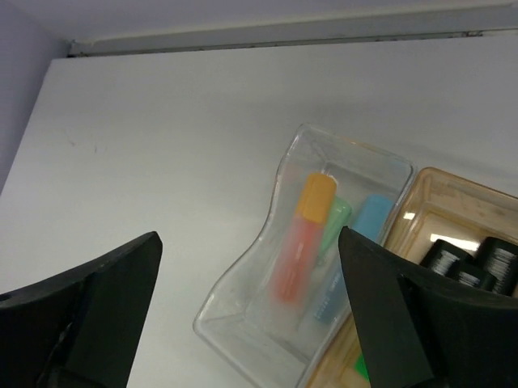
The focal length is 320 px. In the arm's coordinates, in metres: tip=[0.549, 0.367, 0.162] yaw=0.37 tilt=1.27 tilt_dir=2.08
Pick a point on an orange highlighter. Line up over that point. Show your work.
Orange highlighter: at (288, 284)
Where the gripper would land: (315, 268)
Gap right in the picture ≈ -0.023 m
Gap up in the picture ≈ -0.012 m
Picture right, in the arm's axes = (cos(yaw), sin(yaw)) = (cos(0.37), sin(0.37)) = (0.932, 0.362)
Picture up, in the arm's axes = (-sin(yaw), cos(yaw)) = (-0.362, 0.932)
Move = gap right × picture right + gap up × picture up = -0.023 × (0.932, 0.362) + (-0.012) × (-0.362, 0.932) = (-0.017, -0.020) m
Target = tip + move = (0.549, 0.367) + (-0.017, -0.020) = (0.532, 0.347) m
Length of the move = √((-0.017)² + (-0.020)²) = 0.026 m
Lined up already (within 0.02 m)? 0.026 ≥ 0.02, so no
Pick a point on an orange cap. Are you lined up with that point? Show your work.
Orange cap: at (317, 196)
Where the gripper would land: (315, 268)
Gap right in the picture ≈ 0.012 m
Gap up in the picture ≈ 0.048 m
Picture right, in the arm's axes = (cos(yaw), sin(yaw)) = (cos(0.37), sin(0.37)) = (0.932, 0.362)
Picture up, in the arm's axes = (-sin(yaw), cos(yaw)) = (-0.362, 0.932)
Move = gap right × picture right + gap up × picture up = 0.012 × (0.932, 0.362) + 0.048 × (-0.362, 0.932) = (-0.006, 0.049) m
Target = tip + move = (0.549, 0.367) + (-0.006, 0.049) = (0.543, 0.416) m
Length of the move = √((-0.006)² + 0.049²) = 0.049 m
Lined up (within 0.02 m)? 0.049 ≥ 0.02, so no
